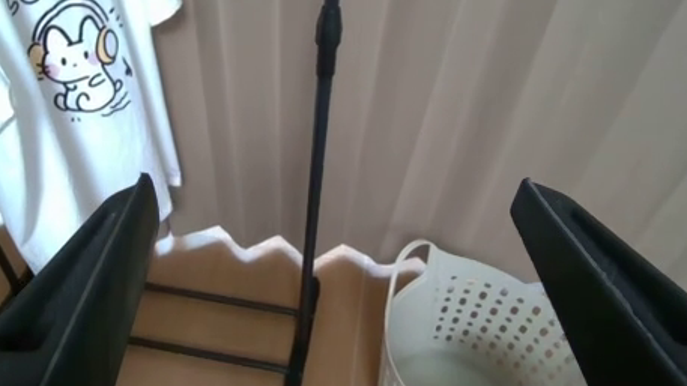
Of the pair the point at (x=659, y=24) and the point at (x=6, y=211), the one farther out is the point at (x=659, y=24).
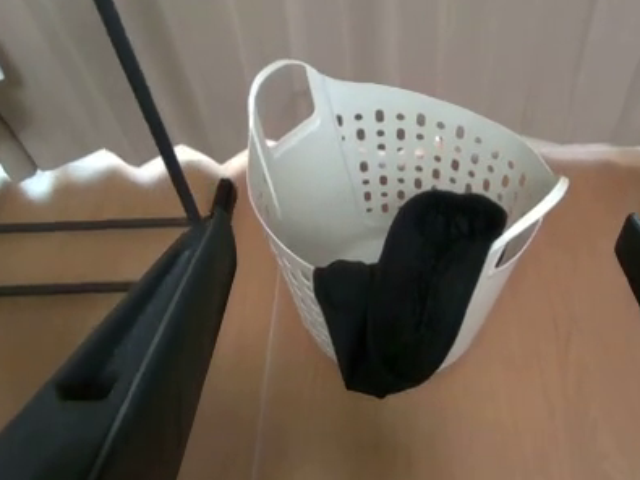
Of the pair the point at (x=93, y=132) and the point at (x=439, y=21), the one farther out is the point at (x=93, y=132).
